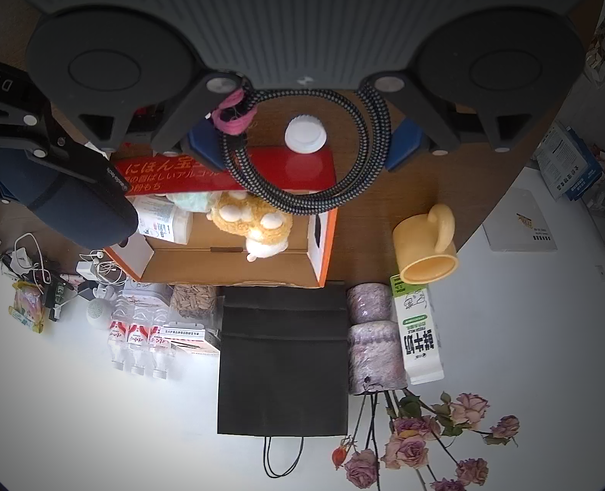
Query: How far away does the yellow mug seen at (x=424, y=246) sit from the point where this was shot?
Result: ~37.9 cm.
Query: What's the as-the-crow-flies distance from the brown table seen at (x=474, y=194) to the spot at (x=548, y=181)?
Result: ~122.2 cm.
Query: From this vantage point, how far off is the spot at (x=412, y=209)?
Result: ~40.0 cm.
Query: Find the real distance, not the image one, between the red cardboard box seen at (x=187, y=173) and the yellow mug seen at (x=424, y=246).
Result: ~31.9 cm.
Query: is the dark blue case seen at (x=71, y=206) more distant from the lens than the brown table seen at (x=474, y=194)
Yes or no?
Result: No.
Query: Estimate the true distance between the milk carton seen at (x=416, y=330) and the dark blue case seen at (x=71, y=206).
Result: ~55.6 cm.
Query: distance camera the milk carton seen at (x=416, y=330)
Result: ~50.9 cm.
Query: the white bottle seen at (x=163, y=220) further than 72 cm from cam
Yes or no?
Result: No.
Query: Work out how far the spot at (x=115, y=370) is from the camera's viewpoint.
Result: ~56.1 cm.
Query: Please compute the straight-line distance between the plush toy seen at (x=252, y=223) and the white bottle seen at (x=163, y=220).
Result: ~12.0 cm.
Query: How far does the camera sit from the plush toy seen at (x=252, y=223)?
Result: ~34.1 cm.
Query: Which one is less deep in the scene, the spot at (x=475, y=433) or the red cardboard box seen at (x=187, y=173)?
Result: The red cardboard box seen at (x=187, y=173).
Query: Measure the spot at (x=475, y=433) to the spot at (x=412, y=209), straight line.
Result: ~62.3 cm.
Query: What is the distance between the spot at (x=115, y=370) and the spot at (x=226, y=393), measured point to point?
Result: ~34.7 cm.
